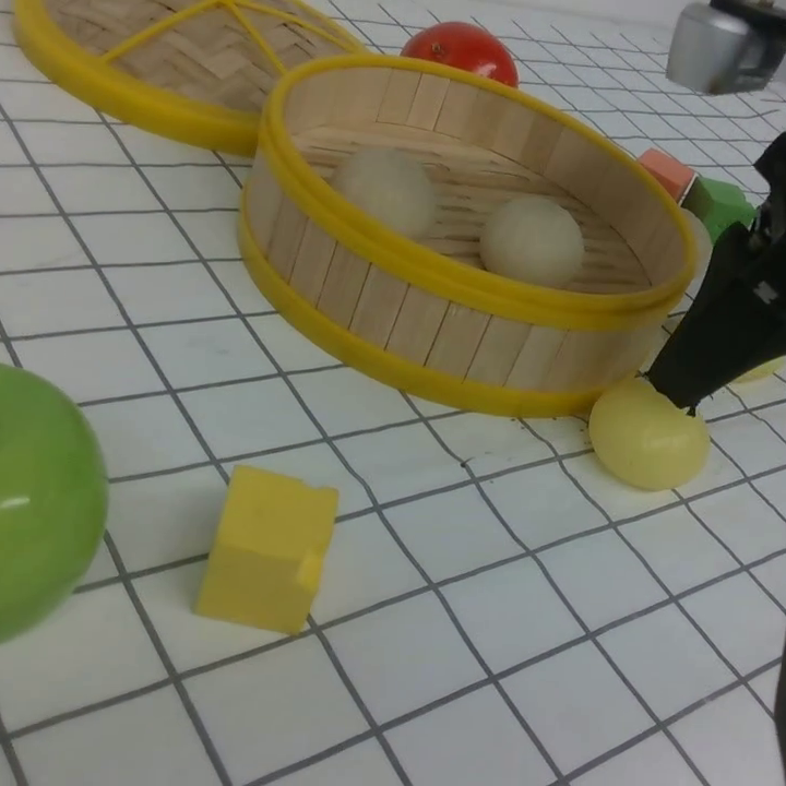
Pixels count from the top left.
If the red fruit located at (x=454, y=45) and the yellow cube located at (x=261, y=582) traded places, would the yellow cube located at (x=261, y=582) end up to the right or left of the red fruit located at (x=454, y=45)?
Right.
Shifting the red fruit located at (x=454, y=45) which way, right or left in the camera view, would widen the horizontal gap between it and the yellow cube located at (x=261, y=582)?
Right.
